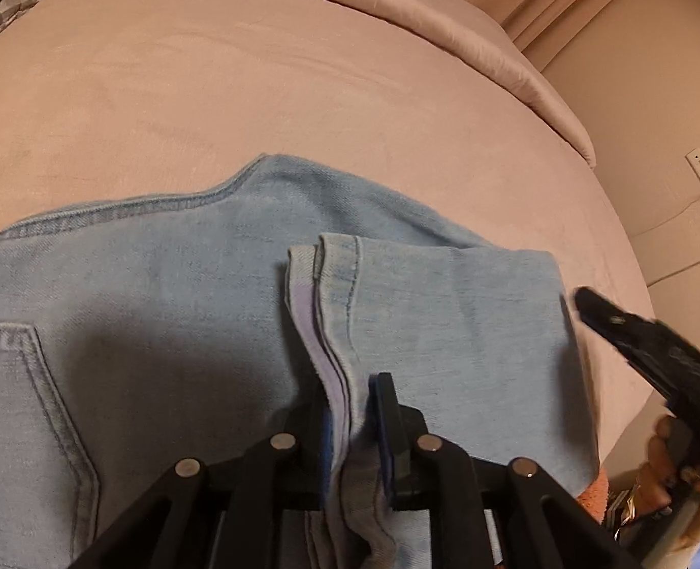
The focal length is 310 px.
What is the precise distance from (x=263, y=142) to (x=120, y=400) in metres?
0.146

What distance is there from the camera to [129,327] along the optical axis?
0.291 feet

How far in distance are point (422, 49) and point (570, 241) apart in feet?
1.285

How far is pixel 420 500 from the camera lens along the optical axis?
0.059m

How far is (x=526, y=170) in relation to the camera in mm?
337

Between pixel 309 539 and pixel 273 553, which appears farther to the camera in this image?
pixel 309 539

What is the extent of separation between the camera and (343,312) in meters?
0.117

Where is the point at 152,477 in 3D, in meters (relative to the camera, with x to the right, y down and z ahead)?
(-0.064, 0.060, 0.071)

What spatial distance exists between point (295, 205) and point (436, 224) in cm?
8.0

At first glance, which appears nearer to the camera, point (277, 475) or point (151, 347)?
point (277, 475)

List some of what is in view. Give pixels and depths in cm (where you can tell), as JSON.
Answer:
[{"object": "pink bed", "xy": [202, 84], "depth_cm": 16.6}, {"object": "leg hems", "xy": [340, 328], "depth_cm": 11.4}, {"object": "orange rug", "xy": [589, 501]}, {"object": "back pocket", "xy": [9, 404]}]

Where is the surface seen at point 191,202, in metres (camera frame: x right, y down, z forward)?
(-0.063, -0.033, 0.111)

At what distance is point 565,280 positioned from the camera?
0.818 ft

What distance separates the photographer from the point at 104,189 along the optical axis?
10.9 cm

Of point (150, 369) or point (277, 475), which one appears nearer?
point (277, 475)

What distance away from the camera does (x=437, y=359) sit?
13.4 cm

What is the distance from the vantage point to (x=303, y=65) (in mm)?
225

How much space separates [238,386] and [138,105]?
177 mm
